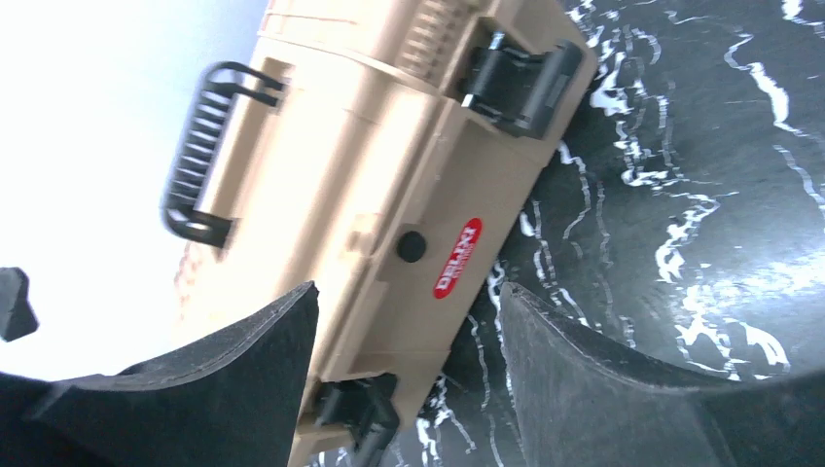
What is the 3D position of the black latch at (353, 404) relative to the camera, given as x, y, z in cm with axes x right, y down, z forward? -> (-4.4, 12.4, 31.4)
